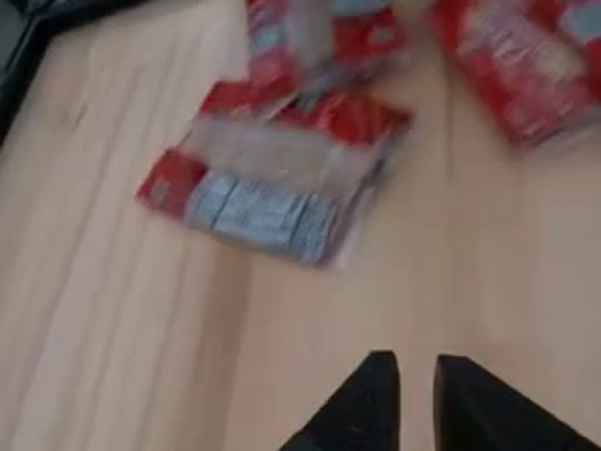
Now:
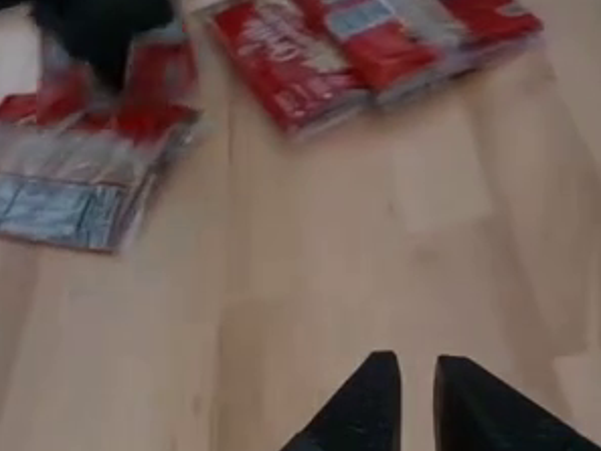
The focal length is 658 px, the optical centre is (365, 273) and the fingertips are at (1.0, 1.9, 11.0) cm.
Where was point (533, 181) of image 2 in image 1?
out of view
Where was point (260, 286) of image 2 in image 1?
[488, 323]
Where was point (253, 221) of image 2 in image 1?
[479, 249]
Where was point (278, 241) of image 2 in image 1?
[508, 276]
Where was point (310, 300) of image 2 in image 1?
[547, 350]
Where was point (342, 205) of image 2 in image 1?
[582, 240]
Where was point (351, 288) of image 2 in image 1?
[594, 342]
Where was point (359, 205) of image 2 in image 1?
out of view
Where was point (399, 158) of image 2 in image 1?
out of view
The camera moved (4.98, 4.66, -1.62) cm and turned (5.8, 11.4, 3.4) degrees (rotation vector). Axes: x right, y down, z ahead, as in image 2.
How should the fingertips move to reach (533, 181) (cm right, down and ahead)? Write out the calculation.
Match in image 1: out of view, so can't triangulate
Depth by eye ≈ 31.5 cm
Right of the camera = (x - centre x) × depth / focal length = (533 - 365) × 31.5 / 658 = 8.0 cm
Down from the camera = (y - centre y) × depth / focal length = (181 - 273) × 31.5 / 658 = -4.4 cm
From the fingertips = (right, down, depth) - fingertips = (8.0, -4.4, 31.5) - (1.0, 1.9, 11.0) = (7.0, -6.3, 20.5) cm
Would the fingertips close on that exact spot? no
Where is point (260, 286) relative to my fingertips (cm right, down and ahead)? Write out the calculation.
Match in image 1: (488, 323)
Lens distortion: small
With the camera's turn undone = (488, 323) rotated by (-5.8, -11.4, -3.4) degrees = (361, 386)
Shift in x = 361 - 260 = 101 px
Pixels from centre = 361 - 365 = -4 px
Depth = (focal length × move right - pixels from centre × move ahead) / shift = (658 × 4.98 - (-4) × (-1.62)) / 101 = (3276.84 - 6.48) / 101 = 3270.36 / 101 = 32.4 cm
Right of the camera = (x - centre x) × depth / focal length = (260 - 365) × 32.4 / 658 = -5.2 cm
Down from the camera = (y - centre y) × depth / focal length = (286 - 273) × 32.4 / 658 = 0.6 cm
From the fingertips = (right, down, depth) - fingertips = (-5.2, 0.6, 32.4) - (1.0, 1.9, 11.0) = (-6.2, -1.3, 21.4) cm
Would the fingertips close on that exact spot? no
